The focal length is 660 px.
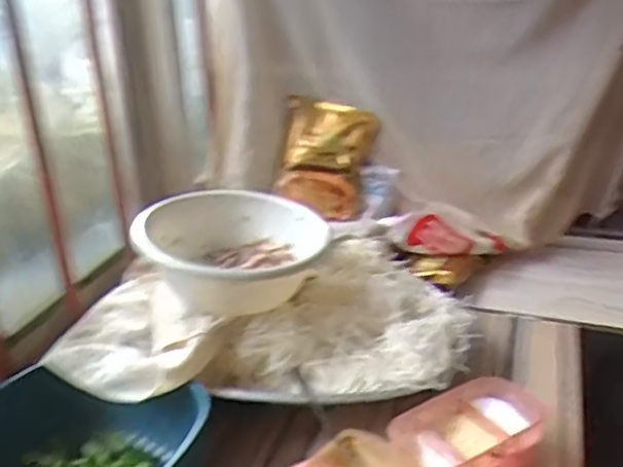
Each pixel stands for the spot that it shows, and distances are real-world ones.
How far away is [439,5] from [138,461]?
29.83 inches

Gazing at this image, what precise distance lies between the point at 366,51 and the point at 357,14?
0.078 metres

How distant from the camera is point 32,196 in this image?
0.888 meters

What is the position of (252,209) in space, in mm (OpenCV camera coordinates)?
(-91, -37, 1016)

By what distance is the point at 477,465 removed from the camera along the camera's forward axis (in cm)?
68.4

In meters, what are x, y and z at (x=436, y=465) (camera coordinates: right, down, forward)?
(0.146, 0.271, 0.771)

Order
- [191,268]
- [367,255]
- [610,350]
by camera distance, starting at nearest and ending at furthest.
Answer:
[191,268], [367,255], [610,350]

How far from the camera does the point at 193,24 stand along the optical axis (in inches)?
49.68

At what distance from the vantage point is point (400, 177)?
1.301 metres

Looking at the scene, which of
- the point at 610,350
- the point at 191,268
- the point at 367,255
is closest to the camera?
the point at 191,268

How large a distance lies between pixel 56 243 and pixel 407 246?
1.887ft

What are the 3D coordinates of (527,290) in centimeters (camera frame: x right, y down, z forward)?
(36.4, 9.6, 110.8)

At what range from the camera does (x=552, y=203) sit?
3.834 feet

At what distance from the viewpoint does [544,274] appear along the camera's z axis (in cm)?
114.7

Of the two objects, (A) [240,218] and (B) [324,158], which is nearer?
(A) [240,218]

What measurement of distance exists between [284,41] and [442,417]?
859 millimetres

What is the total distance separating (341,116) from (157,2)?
1.248 feet

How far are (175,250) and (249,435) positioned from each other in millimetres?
359

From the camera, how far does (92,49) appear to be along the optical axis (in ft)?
3.244

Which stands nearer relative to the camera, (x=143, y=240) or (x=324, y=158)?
(x=143, y=240)

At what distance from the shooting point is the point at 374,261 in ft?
3.187

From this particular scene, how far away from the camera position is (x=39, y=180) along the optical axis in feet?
2.899

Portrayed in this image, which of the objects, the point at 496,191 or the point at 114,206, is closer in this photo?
the point at 114,206
